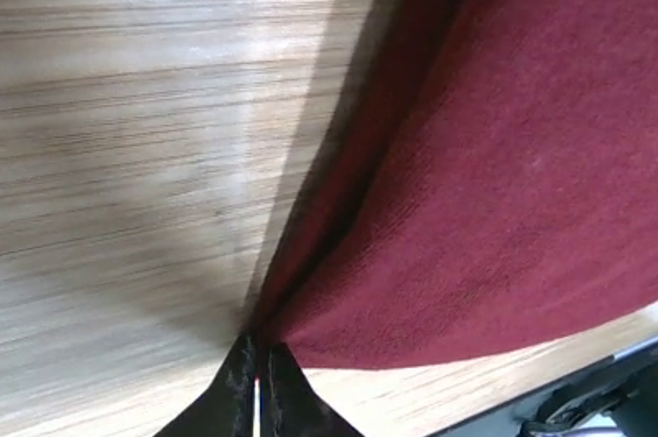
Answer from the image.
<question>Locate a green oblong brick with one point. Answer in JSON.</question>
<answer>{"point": null}</answer>
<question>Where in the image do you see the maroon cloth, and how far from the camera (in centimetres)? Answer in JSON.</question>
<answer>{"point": [553, 147], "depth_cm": 13.0}</answer>
